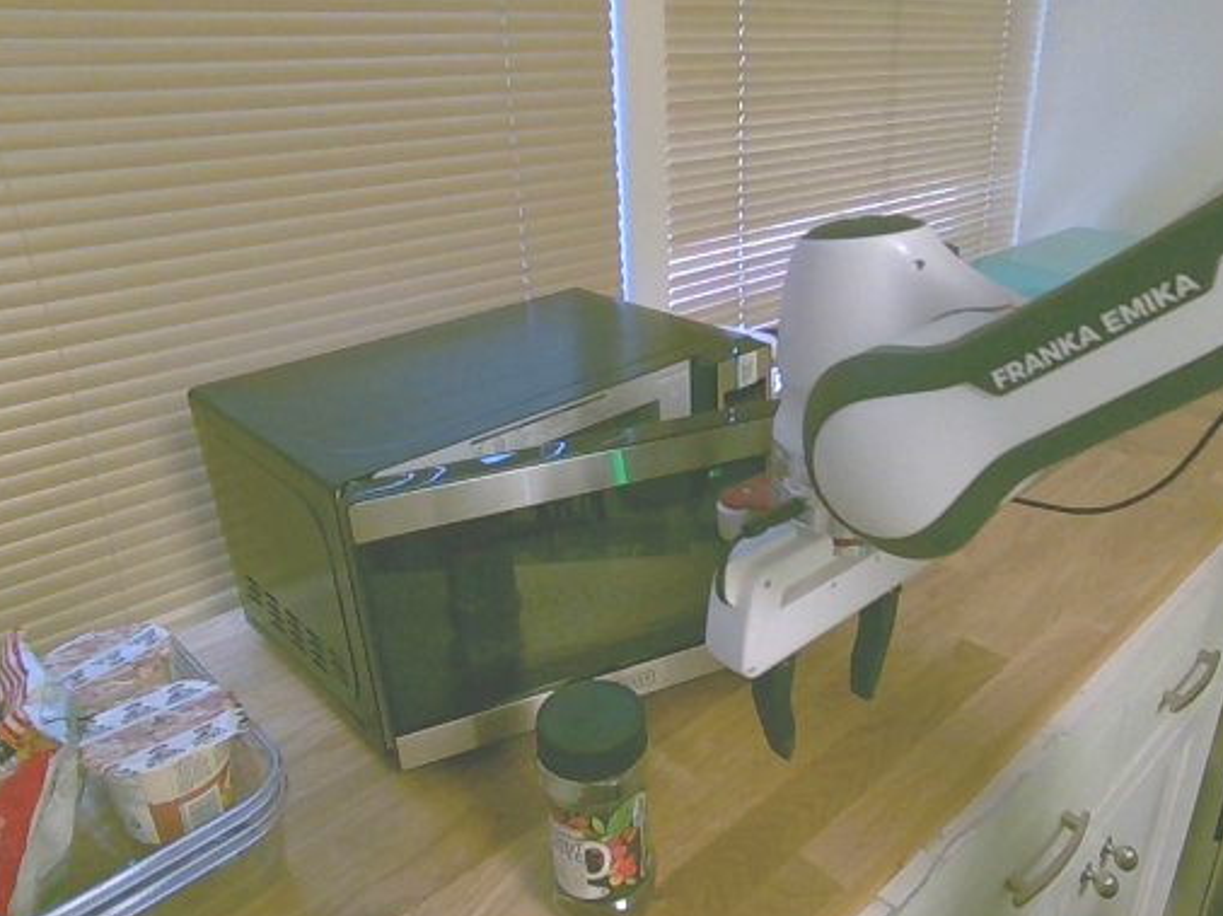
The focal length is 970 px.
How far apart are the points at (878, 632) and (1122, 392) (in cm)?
34.1
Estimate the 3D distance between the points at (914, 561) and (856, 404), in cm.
26.5
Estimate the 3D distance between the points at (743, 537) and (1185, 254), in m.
0.277
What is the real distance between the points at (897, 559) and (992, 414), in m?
0.265
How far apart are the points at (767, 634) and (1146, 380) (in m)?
0.276
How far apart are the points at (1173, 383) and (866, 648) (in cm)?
37.2
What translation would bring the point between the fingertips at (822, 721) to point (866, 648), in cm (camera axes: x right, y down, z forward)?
3.1, -5.0, 0.5
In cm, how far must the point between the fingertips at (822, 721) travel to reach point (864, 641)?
6.2
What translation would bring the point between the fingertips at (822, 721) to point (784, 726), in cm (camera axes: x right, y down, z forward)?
-3.1, -1.3, -5.5
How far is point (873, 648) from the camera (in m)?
0.678
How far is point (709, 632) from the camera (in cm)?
57.4
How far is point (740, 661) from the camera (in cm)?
55.9
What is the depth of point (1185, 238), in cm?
34.6
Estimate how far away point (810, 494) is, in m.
0.562
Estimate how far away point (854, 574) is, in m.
0.611
